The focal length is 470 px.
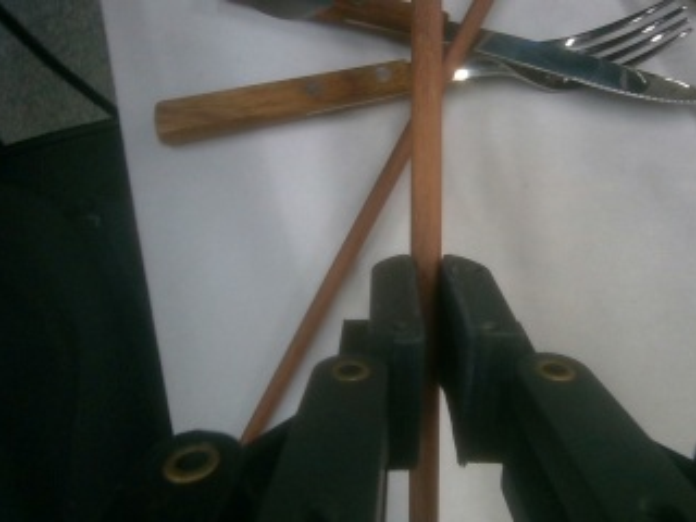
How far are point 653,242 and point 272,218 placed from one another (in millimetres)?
139

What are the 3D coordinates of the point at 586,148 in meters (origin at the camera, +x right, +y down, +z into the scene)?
(0.091, -0.043, 0.173)

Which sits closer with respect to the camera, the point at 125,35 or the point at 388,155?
the point at 388,155

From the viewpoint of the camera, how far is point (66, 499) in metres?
0.177

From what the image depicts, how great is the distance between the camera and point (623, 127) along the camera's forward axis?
173 millimetres

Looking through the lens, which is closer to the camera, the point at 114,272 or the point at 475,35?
the point at 475,35

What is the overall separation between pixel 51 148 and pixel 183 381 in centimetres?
25.4

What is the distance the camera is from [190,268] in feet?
0.579

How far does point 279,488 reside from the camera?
47 mm

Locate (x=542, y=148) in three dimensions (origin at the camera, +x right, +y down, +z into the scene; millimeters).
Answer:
(74, -43, 174)

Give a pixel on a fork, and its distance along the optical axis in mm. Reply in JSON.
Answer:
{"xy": [634, 29], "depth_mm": 175}

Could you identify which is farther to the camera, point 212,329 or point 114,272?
point 114,272

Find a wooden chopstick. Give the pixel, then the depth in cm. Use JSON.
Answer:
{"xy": [425, 142], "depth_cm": 9.6}

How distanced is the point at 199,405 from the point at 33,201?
163mm

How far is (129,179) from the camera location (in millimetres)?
188

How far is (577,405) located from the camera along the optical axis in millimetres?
55

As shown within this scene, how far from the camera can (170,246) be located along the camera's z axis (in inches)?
7.05

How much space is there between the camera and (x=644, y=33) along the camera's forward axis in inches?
6.82

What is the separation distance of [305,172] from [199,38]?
78mm

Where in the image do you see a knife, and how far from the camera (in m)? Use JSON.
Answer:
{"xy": [579, 72], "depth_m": 0.172}
